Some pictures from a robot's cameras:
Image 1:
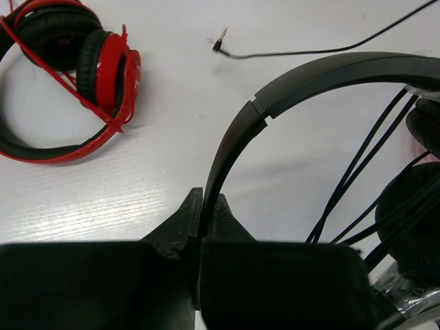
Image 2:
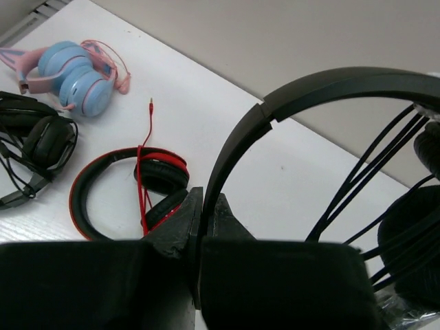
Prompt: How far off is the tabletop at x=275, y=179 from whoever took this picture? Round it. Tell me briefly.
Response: About 23in.

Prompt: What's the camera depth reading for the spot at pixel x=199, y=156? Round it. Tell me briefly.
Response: Depth: 21in.

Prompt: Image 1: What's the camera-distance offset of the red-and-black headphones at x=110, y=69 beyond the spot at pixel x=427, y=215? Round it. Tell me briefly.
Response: 5in more distance.

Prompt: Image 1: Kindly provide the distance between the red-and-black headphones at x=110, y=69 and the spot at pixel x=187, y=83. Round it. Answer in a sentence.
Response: I get 5in.

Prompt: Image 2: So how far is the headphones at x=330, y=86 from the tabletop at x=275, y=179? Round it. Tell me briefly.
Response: About 20in apart.

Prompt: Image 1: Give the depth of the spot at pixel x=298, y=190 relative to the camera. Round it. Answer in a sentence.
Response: That's 15in.

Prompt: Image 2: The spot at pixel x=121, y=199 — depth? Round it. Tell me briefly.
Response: 18in, roughly.

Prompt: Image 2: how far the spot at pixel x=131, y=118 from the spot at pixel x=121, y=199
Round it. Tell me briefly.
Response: Estimated: 6in.

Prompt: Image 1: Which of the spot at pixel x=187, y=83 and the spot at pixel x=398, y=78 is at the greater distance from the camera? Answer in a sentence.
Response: The spot at pixel x=187, y=83, it's more distant.

